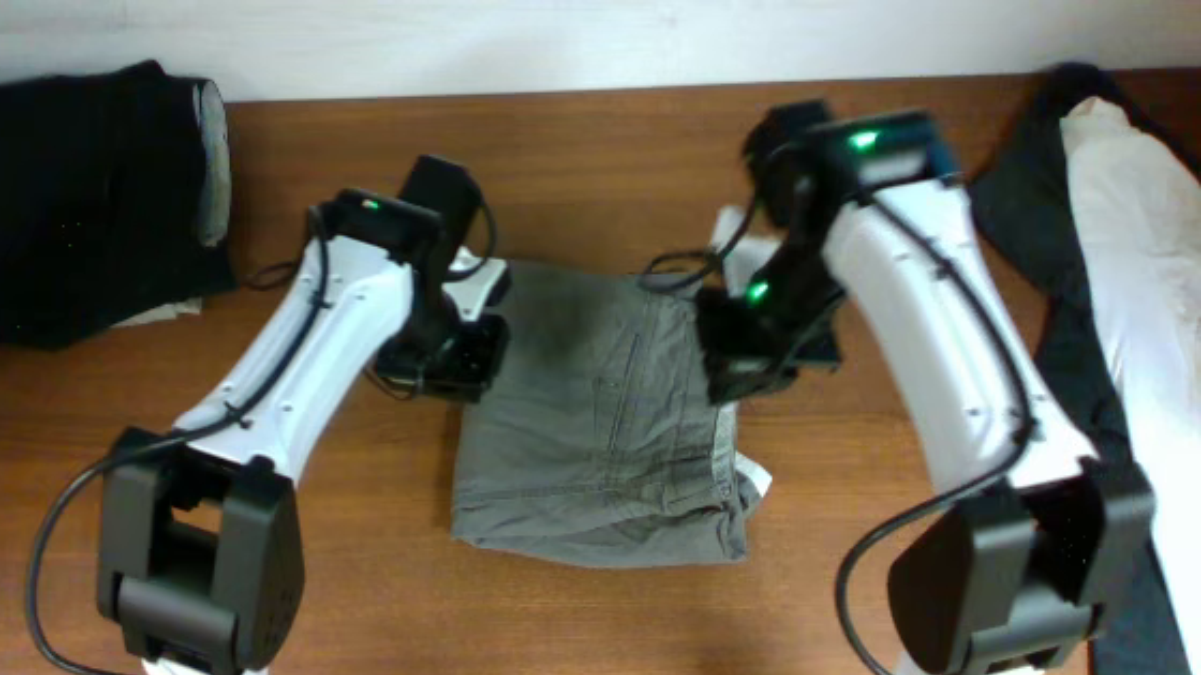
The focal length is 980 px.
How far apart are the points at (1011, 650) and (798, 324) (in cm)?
24.9
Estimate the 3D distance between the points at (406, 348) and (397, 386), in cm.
6.8
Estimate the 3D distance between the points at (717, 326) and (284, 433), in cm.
33.0
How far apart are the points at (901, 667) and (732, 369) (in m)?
0.221
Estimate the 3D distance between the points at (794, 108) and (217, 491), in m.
0.440
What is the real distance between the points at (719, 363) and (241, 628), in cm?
36.6
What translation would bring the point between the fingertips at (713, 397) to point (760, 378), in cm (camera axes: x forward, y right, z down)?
-8.4, 1.7, -1.5
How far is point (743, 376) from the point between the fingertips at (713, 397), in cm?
9.0
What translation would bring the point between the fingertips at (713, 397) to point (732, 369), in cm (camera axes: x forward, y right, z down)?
-9.7, -0.6, -2.1
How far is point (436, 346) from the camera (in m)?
0.733
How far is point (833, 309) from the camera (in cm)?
65.5
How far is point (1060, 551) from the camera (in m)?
0.501
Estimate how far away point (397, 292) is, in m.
0.592
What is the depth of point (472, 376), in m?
0.761
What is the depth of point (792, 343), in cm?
67.8
